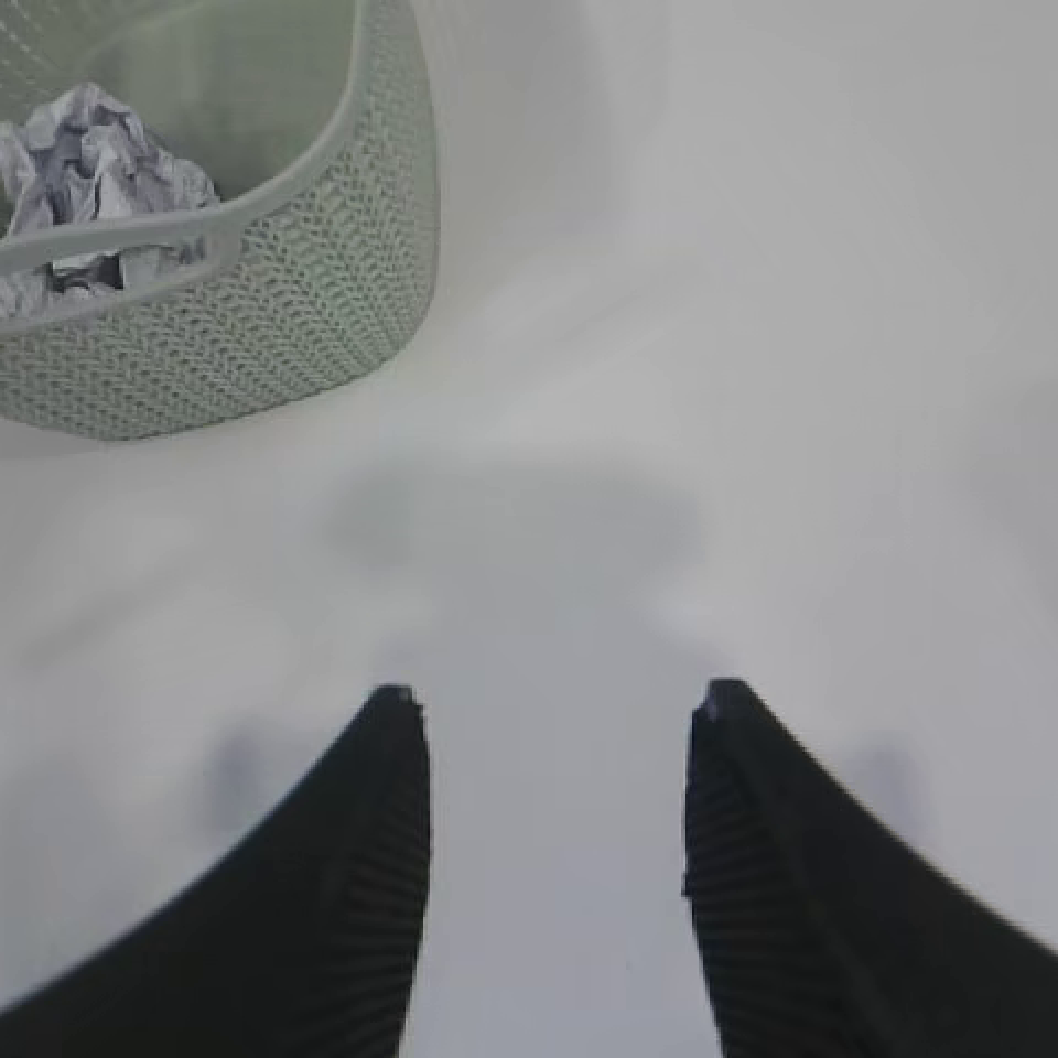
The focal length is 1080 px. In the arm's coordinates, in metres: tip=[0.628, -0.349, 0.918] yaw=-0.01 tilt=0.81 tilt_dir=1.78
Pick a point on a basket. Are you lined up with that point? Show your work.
Basket: at (294, 98)
Going straight down, the gripper lands at: (674, 804)
Offset right in the picture ≈ -0.115 m
Offset up in the picture ≈ 0.232 m
Picture right, in the arm's axes = (cos(yaw), sin(yaw)) = (cos(-0.01), sin(-0.01)) = (1.000, -0.010)
Picture up, in the arm's axes = (-sin(yaw), cos(yaw)) = (0.010, 1.000)
Move = offset right × picture right + offset up × picture up = -0.115 × (1.000, -0.010) + 0.232 × (0.010, 1.000) = (-0.113, 0.233) m
New position = tip + move = (0.628, -0.349) + (-0.113, 0.233) = (0.515, -0.116) m
Length of the move = √((-0.113)² + 0.233²) = 0.259 m
Lined up (within 0.02 m)? 0.259 ≥ 0.02, so no
